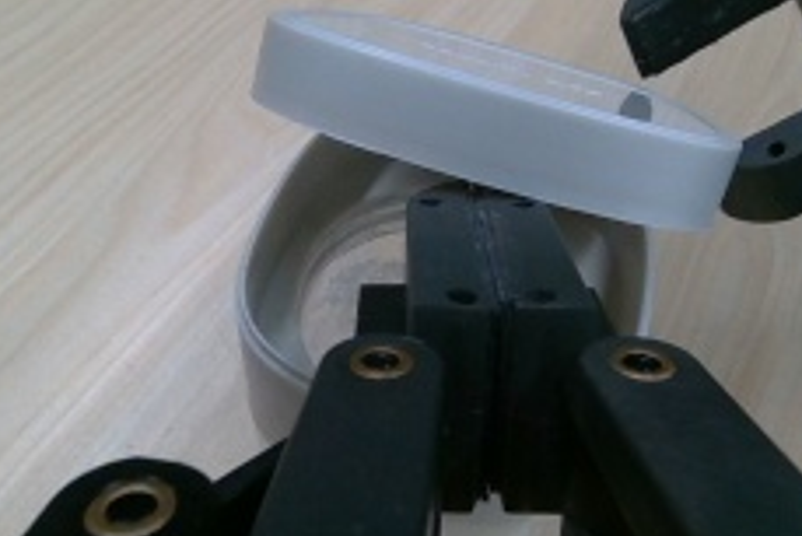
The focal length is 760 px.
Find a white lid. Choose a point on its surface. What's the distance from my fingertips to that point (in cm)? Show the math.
Where the fingertips would meet: pixel (487, 262), depth ≈ 11.2 cm
White lid: pixel (474, 110), depth ≈ 10.8 cm
Ahead = object depth − fingertip depth = 10.8 − 11.2 = -0.4 cm
Right of the fingertips ≈ -0.2 cm
Down from the fingertips ≈ -2.1 cm
Straight-line distance = √(ahead² + right² + down²) = √((-0.4)² + (-0.2)² + (-2.1)²) = 2.1 cm
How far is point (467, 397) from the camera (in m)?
0.085
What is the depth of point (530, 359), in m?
0.084
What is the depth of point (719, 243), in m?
0.293
